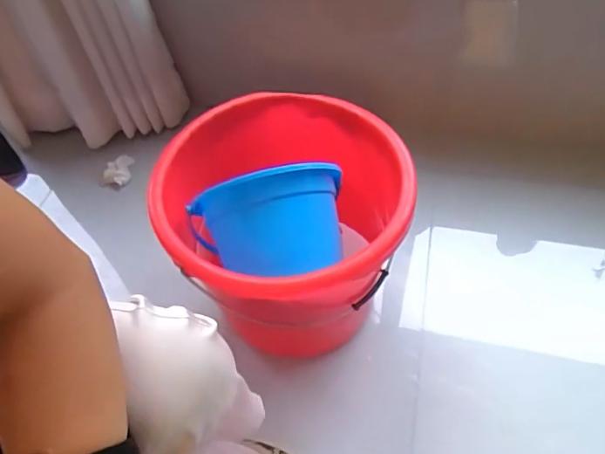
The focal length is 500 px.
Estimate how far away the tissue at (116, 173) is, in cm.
109.9
